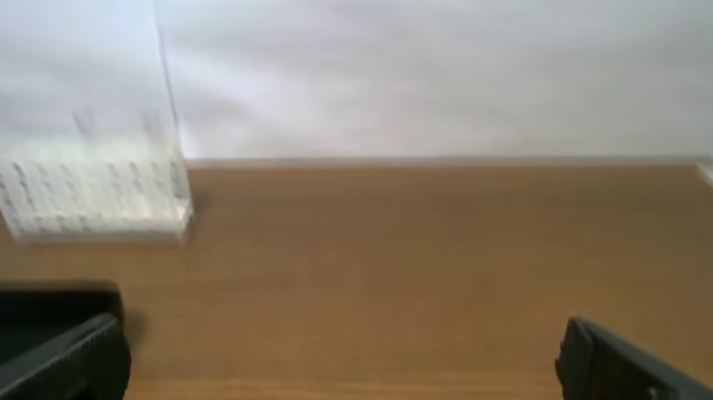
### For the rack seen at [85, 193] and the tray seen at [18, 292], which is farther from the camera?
The rack

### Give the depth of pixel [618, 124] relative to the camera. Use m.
About 0.637 meters

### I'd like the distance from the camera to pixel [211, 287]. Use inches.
About 15.4 inches

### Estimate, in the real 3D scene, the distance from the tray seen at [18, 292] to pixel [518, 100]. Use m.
About 0.590 meters

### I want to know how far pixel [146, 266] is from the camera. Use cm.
About 41.6 centimeters

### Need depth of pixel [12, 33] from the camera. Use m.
About 0.535 meters

